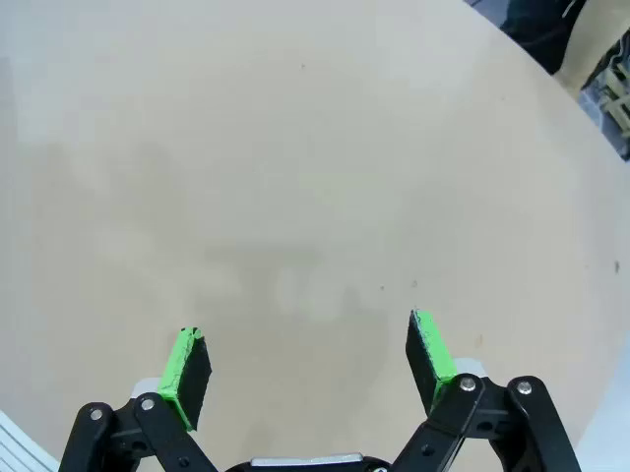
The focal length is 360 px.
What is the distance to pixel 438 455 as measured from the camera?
0.066 meters

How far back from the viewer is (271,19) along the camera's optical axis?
0.875 ft

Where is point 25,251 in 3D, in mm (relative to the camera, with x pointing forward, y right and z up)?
(214, -228, -7)

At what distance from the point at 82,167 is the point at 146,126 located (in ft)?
0.197

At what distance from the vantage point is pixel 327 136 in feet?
0.865

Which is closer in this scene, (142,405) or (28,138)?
(142,405)

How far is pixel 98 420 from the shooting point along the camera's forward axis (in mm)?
77

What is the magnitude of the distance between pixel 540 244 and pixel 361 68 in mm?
231

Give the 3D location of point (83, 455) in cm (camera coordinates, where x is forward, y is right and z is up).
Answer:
(6.4, -5.8, -5.4)

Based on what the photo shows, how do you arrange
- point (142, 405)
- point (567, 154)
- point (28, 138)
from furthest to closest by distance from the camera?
point (567, 154) > point (28, 138) > point (142, 405)

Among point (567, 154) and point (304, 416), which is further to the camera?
point (567, 154)

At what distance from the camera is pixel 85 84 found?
0.767 feet

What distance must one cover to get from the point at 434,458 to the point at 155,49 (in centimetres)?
32.0

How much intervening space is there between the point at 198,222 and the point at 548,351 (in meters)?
0.336

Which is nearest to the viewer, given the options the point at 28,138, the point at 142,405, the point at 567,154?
the point at 142,405

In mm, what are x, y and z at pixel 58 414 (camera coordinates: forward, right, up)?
(205, -203, -136)

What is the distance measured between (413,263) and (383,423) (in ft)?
0.421

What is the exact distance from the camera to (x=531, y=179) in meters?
0.298

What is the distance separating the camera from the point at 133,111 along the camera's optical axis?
24.0 centimetres

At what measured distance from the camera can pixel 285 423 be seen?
0.238 m

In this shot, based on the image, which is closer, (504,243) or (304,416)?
(304,416)

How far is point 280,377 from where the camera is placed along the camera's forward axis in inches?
9.48

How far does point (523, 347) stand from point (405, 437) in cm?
13.6
